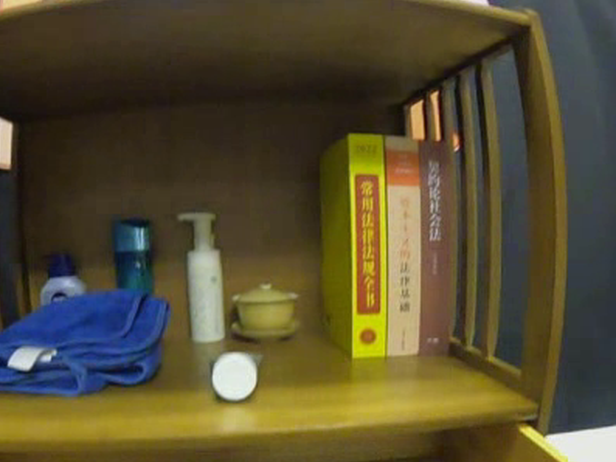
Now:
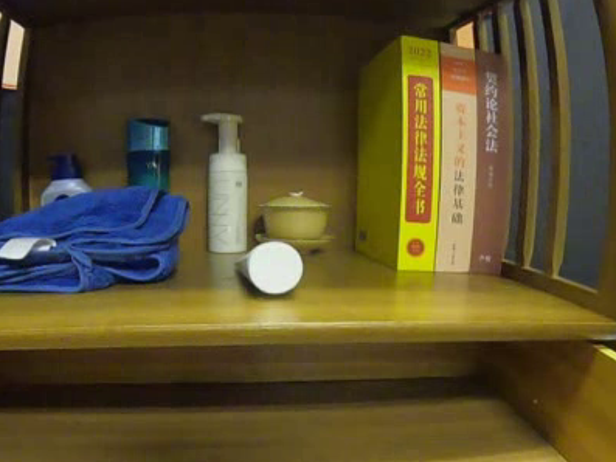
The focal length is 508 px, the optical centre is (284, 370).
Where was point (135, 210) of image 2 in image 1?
[121, 319]
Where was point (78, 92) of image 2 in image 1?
[65, 189]
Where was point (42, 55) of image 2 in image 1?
[30, 151]
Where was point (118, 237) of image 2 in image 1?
[107, 348]
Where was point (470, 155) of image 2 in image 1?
[415, 246]
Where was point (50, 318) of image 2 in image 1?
[56, 424]
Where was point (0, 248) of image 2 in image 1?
[10, 358]
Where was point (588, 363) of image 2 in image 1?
[514, 439]
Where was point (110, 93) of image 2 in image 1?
[95, 190]
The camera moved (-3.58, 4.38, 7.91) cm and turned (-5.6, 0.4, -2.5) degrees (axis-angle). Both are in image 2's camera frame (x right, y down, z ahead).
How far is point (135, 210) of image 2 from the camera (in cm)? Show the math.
Same point in image 1: (121, 319)
Lens distortion: too large to triangulate
Depth ≈ 42.9 cm
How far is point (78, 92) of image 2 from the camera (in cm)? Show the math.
Same point in image 1: (65, 189)
Lens distortion: too large to triangulate
Depth ≈ 52.5 cm
